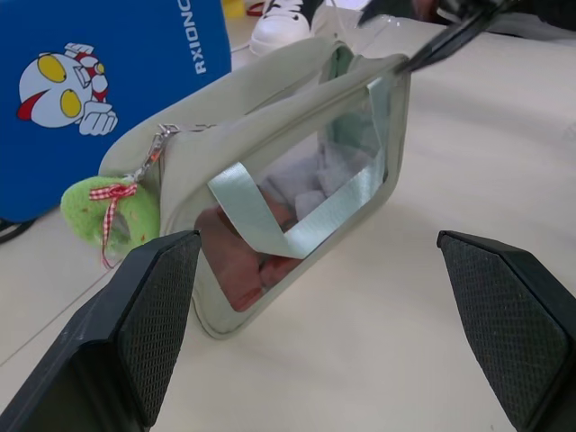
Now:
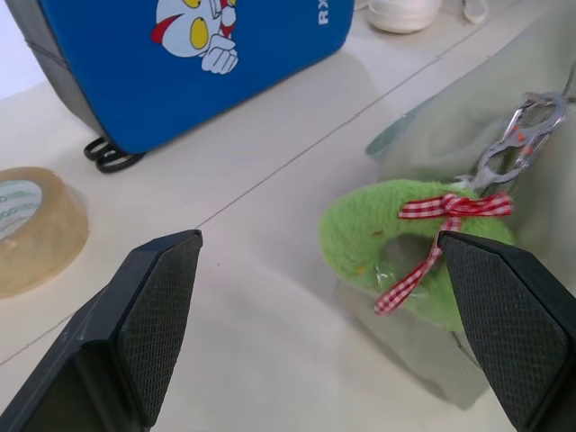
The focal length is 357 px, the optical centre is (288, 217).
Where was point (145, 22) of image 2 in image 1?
[8, 104]
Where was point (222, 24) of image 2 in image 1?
[94, 91]
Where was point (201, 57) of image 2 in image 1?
[77, 123]
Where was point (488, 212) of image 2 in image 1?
moved
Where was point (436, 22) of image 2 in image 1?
hidden
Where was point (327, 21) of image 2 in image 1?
[205, 69]
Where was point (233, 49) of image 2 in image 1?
[111, 110]
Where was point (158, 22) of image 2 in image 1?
[23, 100]
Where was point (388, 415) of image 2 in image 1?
out of view
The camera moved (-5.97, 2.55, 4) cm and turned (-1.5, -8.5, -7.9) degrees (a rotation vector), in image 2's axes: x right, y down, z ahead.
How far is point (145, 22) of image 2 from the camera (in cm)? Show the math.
Same point in image 1: (8, 104)
Lens distortion: small
Without the rotation = (8, 104) rotated by (1.5, 8.5, 7.9) degrees = (99, 74)
Parallax in y = 74 - 22 = 52 px
Pixels from centre = 74 - 217 = -143 px
Depth = (focal length · move down - pixels from centre · move ahead) / parallax = (357 · 2.55 - (-143) · 4) / 52 = (910.35 - (-572)) / 52 = 1482.35 / 52 = 28.5 cm
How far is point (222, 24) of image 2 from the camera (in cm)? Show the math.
Same point in image 1: (94, 91)
Lens distortion: small
Without the rotation = (94, 91) rotated by (1.5, 8.5, 7.9) degrees = (174, 68)
Parallax in x = 174 - 222 = -48 px
Pixels from centre = 174 - 288 = -114 px
Depth = (focal length · move right - pixels from centre · move ahead) / parallax = (357 · (-5.97) - (-114) · 4) / (-48) = (-2131.29 - (-456)) / (-48) = -1675.29 / (-48) = 34.9 cm
